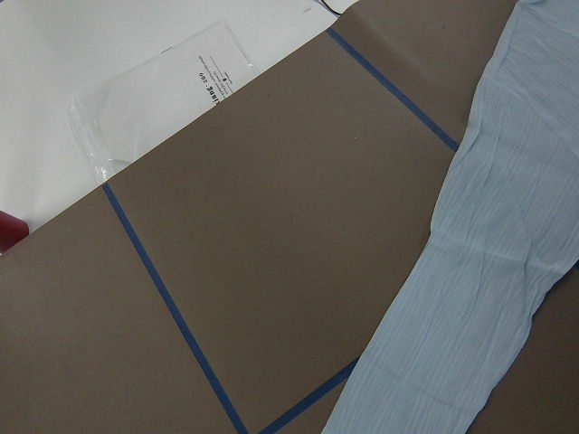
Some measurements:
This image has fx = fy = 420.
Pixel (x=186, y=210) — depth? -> 56.4 cm or so.
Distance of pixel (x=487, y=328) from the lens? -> 44.7 cm or so.
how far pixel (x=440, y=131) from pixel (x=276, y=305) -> I'd say 30.1 cm.
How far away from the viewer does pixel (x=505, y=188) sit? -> Roughly 49.6 cm from the viewpoint.
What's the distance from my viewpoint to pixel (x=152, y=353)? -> It's 50.4 cm away.
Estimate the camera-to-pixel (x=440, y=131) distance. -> Pixel (x=440, y=131) sits about 53.8 cm away.
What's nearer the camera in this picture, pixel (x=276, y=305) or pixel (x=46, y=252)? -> Pixel (x=276, y=305) is closest.
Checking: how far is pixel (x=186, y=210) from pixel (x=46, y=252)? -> It comes to 20.6 cm.
